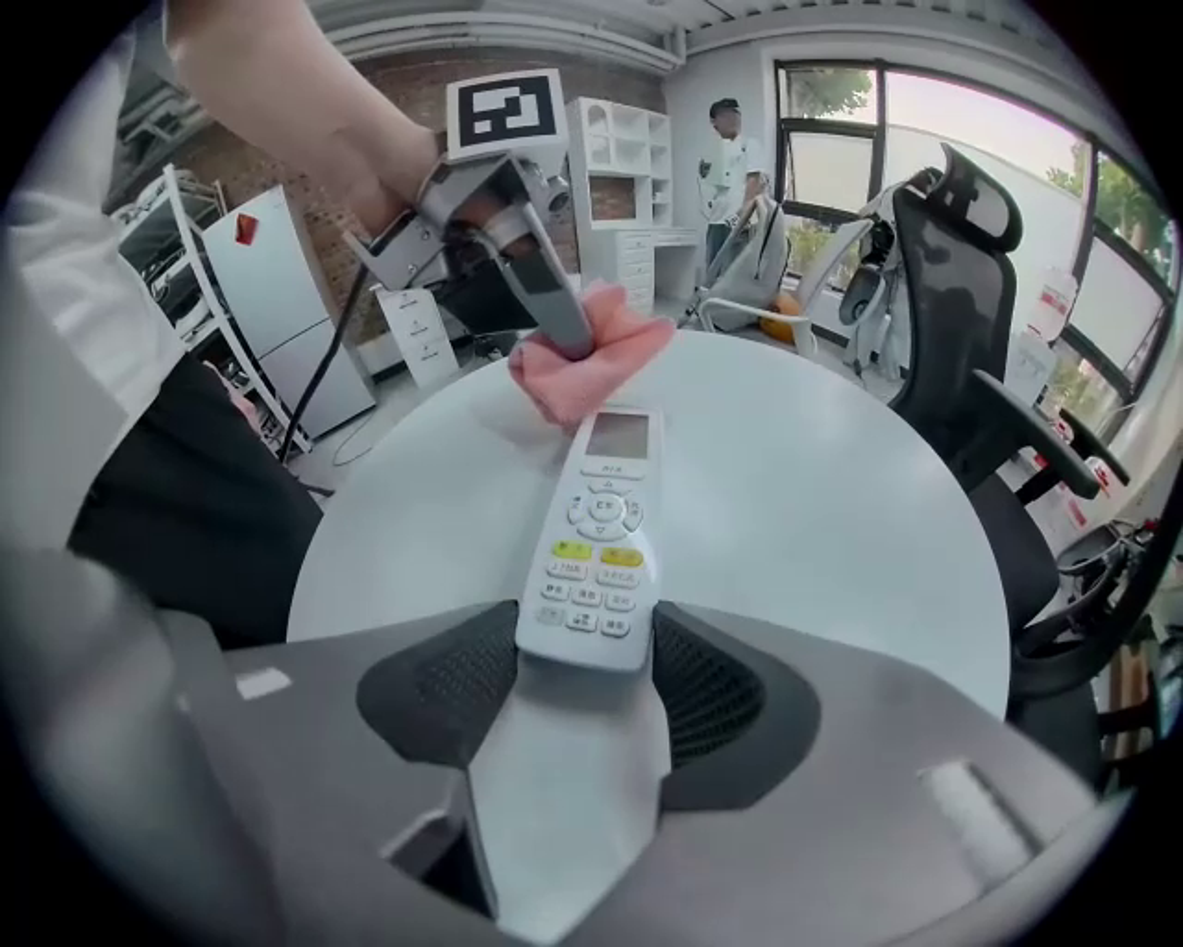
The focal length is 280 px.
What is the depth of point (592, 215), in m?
1.964
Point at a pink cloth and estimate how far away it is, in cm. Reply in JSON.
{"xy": [564, 389], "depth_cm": 16.6}
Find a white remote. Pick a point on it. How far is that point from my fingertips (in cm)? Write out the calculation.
Where the fingertips would meet: pixel (571, 598), depth ≈ 10.7 cm
White remote: pixel (588, 600), depth ≈ 10.4 cm
Ahead = object depth − fingertip depth = 10.4 − 10.7 = -0.3 cm
Right of the fingertips ≈ 0.7 cm
Down from the fingertips ≈ -0.1 cm
Straight-line distance = √(ahead² + right² + down²) = √((-0.3)² + 0.7² + (-0.1)²) = 0.8 cm
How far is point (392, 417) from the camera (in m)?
1.487
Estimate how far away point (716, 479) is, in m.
0.153
